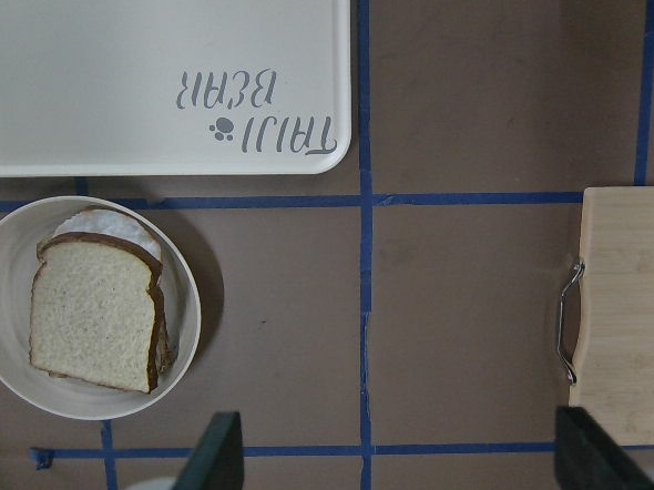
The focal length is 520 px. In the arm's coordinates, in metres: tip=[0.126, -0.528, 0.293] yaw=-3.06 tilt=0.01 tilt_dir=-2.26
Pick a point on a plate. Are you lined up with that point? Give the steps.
Plate: at (72, 398)
Spot straight below the gripper: (368, 265)
Offset right in the image ≈ -0.268 m
Offset up in the image ≈ -0.114 m
Image right, in the arm's axes = (cos(yaw), sin(yaw)) = (cos(-3.06), sin(-3.06)) = (-0.997, -0.082)
Image up, in the arm's axes = (-sin(yaw), cos(yaw)) = (0.082, -0.997)
Move = offset right * image right + offset up * image up = -0.268 * (-0.997, -0.082) + (-0.114) * (0.082, -0.997) = (0.258, 0.136) m
Goal = tip + move = (0.126, -0.528) + (0.258, 0.136) = (0.384, -0.392) m
Distance to move = sqrt(0.258^2 + 0.136^2) = 0.292 m
Lined up (within 0.02 m)? 0.292 >= 0.02, so no
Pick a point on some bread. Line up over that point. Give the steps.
Bread: at (96, 317)
Spot straight below the gripper: (368, 265)
Offset right in the image ≈ -0.224 m
Offset up in the image ≈ -0.032 m
Image right, in the arm's axes = (cos(yaw), sin(yaw)) = (cos(-3.06), sin(-3.06)) = (-0.997, -0.082)
Image up, in the arm's axes = (-sin(yaw), cos(yaw)) = (0.082, -0.997)
Move = offset right * image right + offset up * image up = -0.224 * (-0.997, -0.082) + (-0.032) * (0.082, -0.997) = (0.221, 0.050) m
Goal = tip + move = (0.126, -0.528) + (0.221, 0.050) = (0.347, -0.478) m
Distance to move = sqrt(0.221^2 + 0.050^2) = 0.227 m
Lined up before moving (within 0.02 m)? 0.227 >= 0.02, so no
